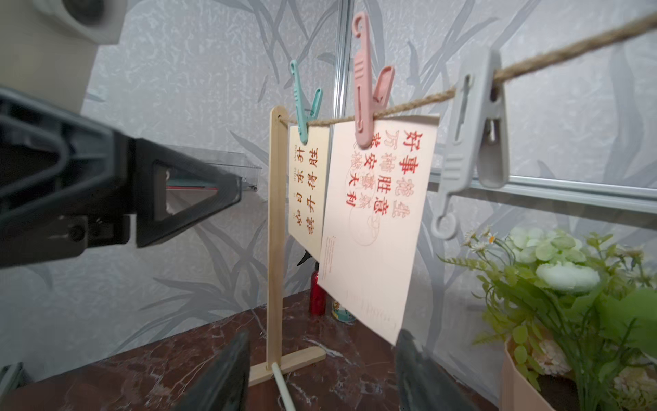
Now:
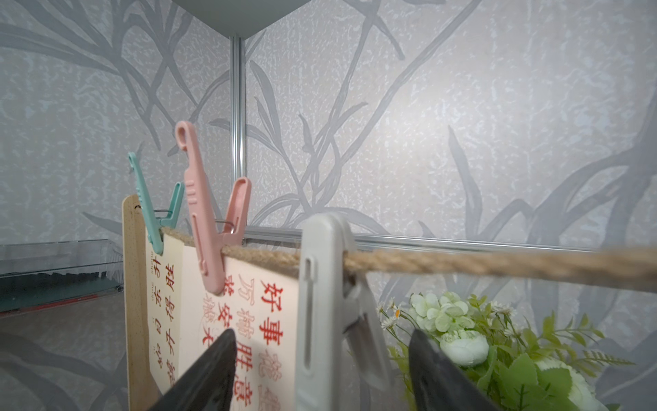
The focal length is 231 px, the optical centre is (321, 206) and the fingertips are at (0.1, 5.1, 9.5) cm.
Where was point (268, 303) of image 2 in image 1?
[409, 145]
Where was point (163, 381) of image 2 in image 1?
[301, 233]
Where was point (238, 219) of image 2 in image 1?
[383, 97]
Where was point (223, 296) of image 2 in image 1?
[370, 148]
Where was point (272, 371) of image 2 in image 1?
[406, 191]
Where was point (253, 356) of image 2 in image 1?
[391, 183]
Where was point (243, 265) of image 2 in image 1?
[390, 123]
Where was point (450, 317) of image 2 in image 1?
[555, 248]
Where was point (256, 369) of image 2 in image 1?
[393, 191]
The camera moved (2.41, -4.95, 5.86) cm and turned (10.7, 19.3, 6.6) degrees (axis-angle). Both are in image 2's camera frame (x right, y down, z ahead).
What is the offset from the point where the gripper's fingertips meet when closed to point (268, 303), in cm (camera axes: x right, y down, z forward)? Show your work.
Same point in image 1: (409, 145)
Lens distortion: small, but non-square pixels can throw off triangulation
Depth by eye ≈ 9.7 cm
Right of the camera ≈ -2.2 cm
Down from the camera ≈ 3.8 cm
From the fingertips = (right, down, depth) - fingertips = (-2.2, 3.8, 9.7) - (0.1, 5.1, 9.5) = (-2.3, -1.3, 0.2) cm
Would closing now pinch that exact spot? maybe
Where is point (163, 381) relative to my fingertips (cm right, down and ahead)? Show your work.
Same point in image 1: (301, 233)
Lens distortion: small, but non-square pixels can throw off triangulation
Depth by eye ≈ 20.4 cm
Right of the camera ≈ -13.9 cm
Down from the camera ≈ 14.4 cm
From the fingertips = (right, down, depth) - fingertips = (-13.9, 14.4, 20.4) - (0.1, 5.1, 9.5) = (-14.0, 9.3, 10.9) cm
Would closing now pinch that exact spot? no
